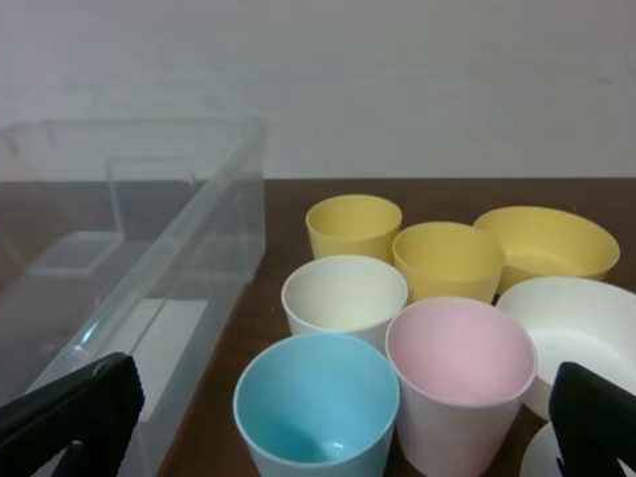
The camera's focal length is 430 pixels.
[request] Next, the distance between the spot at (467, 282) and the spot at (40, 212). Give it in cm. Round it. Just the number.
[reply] 44
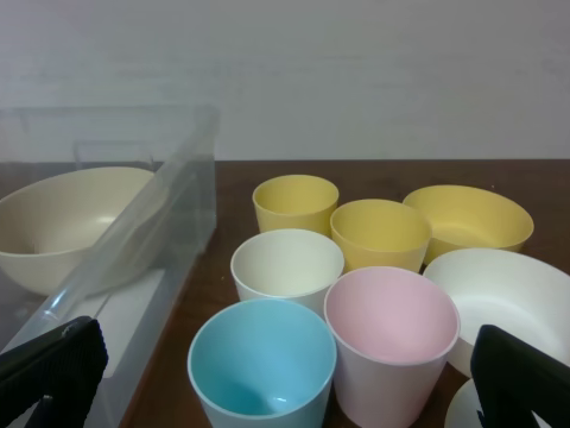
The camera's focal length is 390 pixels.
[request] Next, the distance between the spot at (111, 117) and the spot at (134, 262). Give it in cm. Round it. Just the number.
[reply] 24
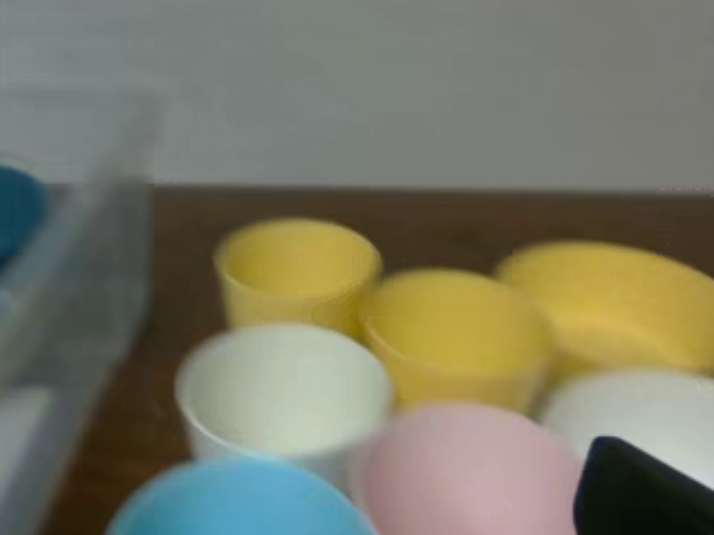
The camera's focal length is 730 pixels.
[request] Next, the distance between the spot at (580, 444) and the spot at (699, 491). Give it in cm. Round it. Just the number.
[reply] 27
